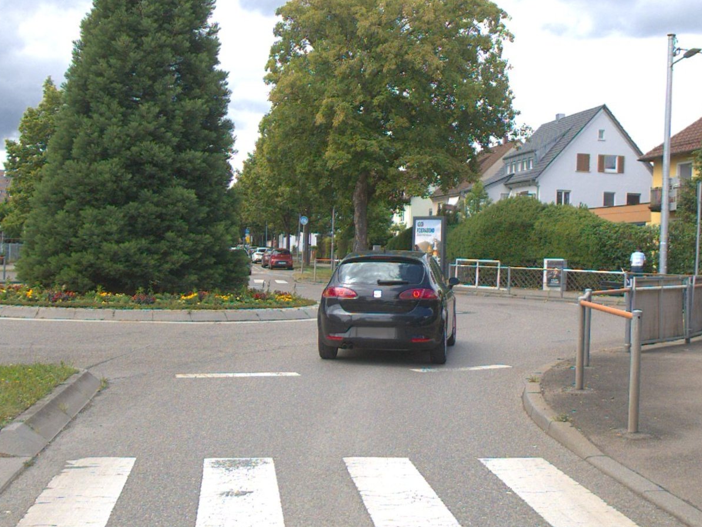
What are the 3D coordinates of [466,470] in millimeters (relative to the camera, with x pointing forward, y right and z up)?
(6724, 810, -1391)

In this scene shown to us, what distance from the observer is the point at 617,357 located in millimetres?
12627

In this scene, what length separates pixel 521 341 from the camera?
1613cm

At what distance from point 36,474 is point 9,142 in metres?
45.7

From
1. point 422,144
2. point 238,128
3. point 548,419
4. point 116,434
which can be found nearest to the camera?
point 116,434

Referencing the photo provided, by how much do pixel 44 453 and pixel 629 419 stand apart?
15.7 ft

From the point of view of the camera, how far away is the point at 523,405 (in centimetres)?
951

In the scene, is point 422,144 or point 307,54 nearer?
point 422,144

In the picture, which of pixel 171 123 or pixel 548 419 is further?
pixel 171 123

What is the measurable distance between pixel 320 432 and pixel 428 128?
127ft

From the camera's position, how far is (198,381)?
1061 cm

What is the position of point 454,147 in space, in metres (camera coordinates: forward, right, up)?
(46.69, 5.10, 5.41)

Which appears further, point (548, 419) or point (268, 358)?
point (268, 358)

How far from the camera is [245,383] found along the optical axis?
34.4ft

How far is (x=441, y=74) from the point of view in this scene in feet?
136

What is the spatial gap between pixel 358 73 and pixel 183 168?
2159cm

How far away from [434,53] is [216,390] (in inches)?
1487

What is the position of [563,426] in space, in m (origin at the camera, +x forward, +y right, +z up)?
(7.96, 1.77, -1.29)

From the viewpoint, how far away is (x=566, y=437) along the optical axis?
7.74m

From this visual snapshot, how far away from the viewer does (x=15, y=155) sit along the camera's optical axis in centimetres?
4905

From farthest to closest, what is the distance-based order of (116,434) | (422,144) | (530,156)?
(530,156)
(422,144)
(116,434)

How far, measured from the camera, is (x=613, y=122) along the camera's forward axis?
239 feet

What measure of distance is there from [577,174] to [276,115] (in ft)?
114
